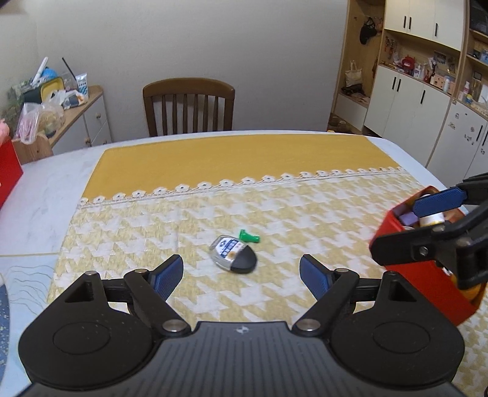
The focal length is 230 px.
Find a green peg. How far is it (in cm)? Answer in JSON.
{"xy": [249, 237], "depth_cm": 27.2}
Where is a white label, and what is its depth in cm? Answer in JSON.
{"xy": [233, 257], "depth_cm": 24.1}
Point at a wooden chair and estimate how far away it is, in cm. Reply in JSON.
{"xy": [189, 86], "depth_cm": 91.2}
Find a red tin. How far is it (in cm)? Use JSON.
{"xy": [427, 287], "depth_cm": 18.6}
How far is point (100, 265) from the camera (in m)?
0.230
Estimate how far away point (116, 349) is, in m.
0.043
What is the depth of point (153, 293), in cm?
8.1
